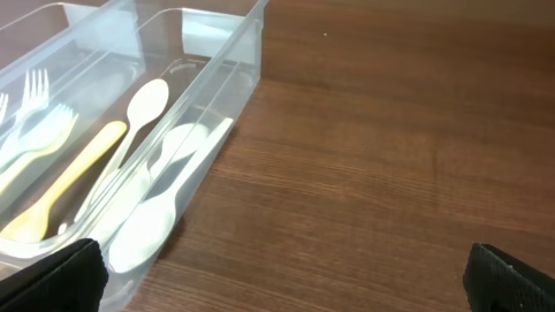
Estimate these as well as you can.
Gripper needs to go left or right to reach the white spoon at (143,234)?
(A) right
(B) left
B
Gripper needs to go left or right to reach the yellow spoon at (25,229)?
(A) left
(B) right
A
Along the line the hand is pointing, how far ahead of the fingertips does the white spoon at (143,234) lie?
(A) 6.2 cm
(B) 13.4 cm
B
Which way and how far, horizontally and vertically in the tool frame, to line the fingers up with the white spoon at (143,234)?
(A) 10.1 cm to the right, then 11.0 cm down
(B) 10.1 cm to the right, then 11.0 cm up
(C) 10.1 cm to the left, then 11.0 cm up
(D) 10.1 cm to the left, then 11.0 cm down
D
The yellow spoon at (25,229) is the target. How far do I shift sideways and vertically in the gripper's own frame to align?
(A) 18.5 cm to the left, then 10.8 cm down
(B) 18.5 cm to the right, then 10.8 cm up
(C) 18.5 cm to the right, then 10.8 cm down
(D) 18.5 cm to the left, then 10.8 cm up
A
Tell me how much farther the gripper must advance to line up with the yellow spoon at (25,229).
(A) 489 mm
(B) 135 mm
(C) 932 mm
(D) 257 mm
B
